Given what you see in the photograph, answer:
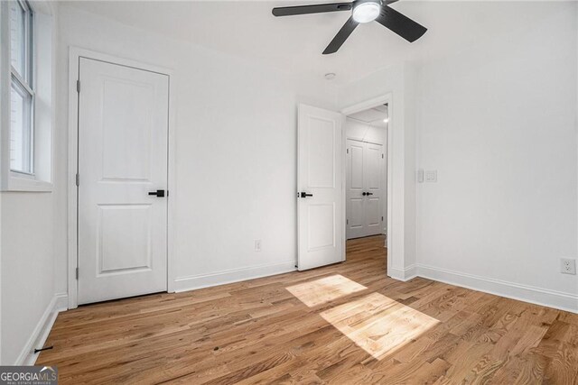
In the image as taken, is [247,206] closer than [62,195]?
No

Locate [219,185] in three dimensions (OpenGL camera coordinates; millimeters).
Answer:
(-724, 76, -2773)

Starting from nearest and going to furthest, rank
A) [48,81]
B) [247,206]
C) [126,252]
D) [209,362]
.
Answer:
[209,362], [48,81], [126,252], [247,206]

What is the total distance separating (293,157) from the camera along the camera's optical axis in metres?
3.30

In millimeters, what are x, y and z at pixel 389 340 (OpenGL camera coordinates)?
(651, -958, -1711)

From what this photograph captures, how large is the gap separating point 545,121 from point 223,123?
2.94 m

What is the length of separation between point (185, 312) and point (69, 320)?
80cm

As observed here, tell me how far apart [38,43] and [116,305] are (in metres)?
2.08

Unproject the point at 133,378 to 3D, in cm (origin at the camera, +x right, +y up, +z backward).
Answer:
(-80, -95, -135)

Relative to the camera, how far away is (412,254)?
3076 mm

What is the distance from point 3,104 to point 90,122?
123 cm

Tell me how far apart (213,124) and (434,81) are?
8.19 ft

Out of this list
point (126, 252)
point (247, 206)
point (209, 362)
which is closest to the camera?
point (209, 362)

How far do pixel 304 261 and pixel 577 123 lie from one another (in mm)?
2807

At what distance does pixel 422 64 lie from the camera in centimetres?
306

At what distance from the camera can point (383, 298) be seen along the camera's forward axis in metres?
2.41

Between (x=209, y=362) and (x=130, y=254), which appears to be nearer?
(x=209, y=362)

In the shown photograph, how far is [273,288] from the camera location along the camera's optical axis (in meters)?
2.65

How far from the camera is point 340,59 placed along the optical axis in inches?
117

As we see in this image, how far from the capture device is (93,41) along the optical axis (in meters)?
2.23

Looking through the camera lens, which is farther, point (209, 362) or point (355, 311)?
point (355, 311)

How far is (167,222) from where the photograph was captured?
251 centimetres

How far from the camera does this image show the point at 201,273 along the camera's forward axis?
105 inches
